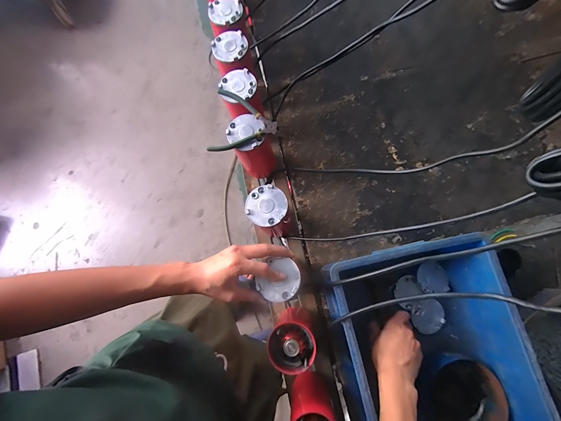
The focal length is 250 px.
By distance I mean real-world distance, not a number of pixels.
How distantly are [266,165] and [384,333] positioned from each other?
1.471 feet

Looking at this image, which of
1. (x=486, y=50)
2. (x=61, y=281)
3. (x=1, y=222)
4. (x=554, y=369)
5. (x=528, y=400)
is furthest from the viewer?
(x=1, y=222)

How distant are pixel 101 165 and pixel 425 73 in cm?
173.9

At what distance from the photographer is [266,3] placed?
0.737 m

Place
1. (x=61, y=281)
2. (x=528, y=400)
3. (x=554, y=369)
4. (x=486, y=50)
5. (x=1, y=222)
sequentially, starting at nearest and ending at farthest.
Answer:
(x=61, y=281) → (x=528, y=400) → (x=554, y=369) → (x=486, y=50) → (x=1, y=222)

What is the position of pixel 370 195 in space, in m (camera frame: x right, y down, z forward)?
(0.225, -0.037, 0.629)

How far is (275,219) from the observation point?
0.446 m

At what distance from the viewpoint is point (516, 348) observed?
0.429 metres

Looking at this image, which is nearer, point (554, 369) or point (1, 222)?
point (554, 369)

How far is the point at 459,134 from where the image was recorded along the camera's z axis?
66.9 centimetres

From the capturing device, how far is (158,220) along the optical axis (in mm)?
1524

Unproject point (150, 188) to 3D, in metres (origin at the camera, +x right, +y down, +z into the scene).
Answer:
(-0.781, -0.133, 1.512)

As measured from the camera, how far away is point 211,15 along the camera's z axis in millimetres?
565

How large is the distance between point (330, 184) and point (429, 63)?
47.5cm

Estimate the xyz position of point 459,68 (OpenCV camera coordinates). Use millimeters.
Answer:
(504, -399, 711)

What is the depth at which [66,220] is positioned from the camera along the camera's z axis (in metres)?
1.495

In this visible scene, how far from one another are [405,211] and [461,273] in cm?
17.3

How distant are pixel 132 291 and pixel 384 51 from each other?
2.810 feet

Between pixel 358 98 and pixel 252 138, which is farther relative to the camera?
pixel 358 98

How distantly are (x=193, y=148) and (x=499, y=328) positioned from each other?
1531 millimetres

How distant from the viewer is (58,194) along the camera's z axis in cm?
151.5

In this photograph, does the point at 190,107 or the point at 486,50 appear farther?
the point at 190,107

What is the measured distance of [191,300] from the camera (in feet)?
1.935
